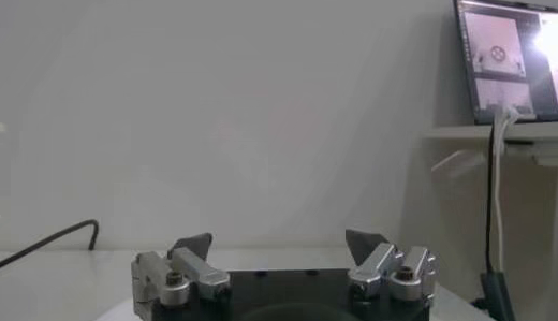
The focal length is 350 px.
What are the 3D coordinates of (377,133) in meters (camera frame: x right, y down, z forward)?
(0.178, -0.049, 0.648)

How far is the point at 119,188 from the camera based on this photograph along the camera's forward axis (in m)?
0.56

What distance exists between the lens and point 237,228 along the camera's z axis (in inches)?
23.86

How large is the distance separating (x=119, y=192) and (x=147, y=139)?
0.319 feet

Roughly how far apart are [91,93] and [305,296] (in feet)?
1.70

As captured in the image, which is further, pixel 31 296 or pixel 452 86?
pixel 452 86

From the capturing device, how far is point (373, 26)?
2.080ft

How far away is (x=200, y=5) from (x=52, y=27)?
224 mm

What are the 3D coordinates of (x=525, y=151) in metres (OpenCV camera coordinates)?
(0.383, -0.013, 0.554)

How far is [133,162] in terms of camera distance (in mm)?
561

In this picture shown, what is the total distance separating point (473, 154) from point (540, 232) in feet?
1.01

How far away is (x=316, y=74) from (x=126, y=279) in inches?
17.07

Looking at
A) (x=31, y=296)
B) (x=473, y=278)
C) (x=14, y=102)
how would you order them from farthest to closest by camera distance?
1. (x=473, y=278)
2. (x=14, y=102)
3. (x=31, y=296)

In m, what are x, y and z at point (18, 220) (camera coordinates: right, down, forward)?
(-0.403, 0.093, 0.532)

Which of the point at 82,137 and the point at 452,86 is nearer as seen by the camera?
the point at 82,137

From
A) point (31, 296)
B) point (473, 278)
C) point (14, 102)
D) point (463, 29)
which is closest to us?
point (31, 296)

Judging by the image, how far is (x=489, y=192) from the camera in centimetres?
47.2

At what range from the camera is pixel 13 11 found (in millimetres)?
506

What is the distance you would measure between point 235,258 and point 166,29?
1.235 ft

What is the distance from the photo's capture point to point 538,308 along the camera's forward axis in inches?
29.14

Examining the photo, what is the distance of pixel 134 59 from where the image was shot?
54.9 centimetres

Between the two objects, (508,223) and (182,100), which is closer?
(182,100)

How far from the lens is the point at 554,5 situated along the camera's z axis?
0.72 metres
